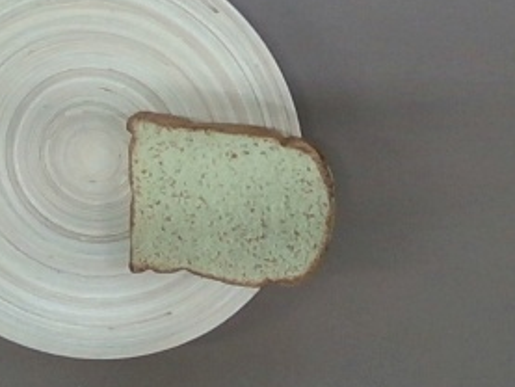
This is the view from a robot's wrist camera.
Estimate depth: the crust. In meters, please. Reply in plain English.
It's roughly 0.497 m from the lens.
Please work out how wide the bread @ (235, 200) is. In meters, please. Reply in plain English.
About 0.140 m, judging by the image.
Please give distance of the crust @ (164, 120) from the plate @ (19, 77). In meters, please. Reply in plain English.
Approximately 0.108 m.
